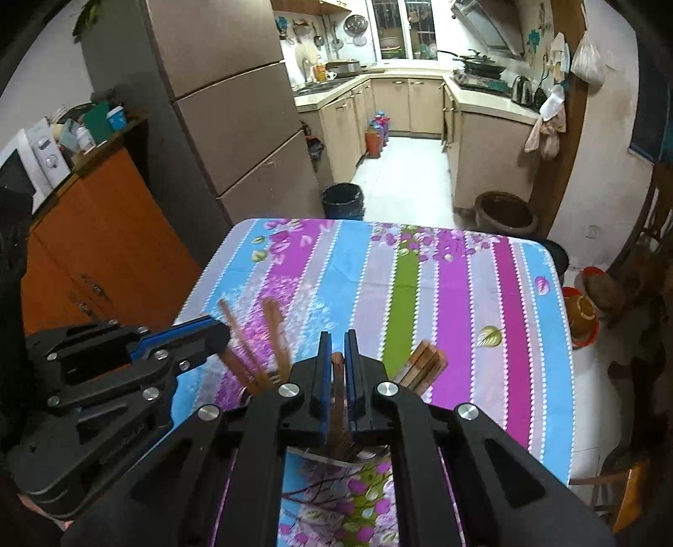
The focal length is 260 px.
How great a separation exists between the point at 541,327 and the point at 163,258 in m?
1.130

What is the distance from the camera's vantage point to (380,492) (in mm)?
248

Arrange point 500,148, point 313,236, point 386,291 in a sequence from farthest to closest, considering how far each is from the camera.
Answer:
1. point 500,148
2. point 313,236
3. point 386,291

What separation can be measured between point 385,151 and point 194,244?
7.070 feet

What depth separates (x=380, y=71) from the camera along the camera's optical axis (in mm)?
2163

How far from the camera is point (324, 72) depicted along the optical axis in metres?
2.023

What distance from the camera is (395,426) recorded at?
2.60 inches

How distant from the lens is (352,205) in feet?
4.817

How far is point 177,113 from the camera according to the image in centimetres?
51.0

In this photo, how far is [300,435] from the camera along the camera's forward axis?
65 millimetres

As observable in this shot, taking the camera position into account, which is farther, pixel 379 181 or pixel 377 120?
pixel 377 120

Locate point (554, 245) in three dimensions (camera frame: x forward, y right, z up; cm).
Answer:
(106.5, 121.1, 18.6)

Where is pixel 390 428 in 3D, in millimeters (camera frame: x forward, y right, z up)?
(66, 16, -45)

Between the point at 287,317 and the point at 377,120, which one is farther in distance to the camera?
the point at 377,120

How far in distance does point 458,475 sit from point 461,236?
51.9cm

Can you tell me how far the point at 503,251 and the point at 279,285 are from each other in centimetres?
46.4

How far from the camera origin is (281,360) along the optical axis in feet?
0.704
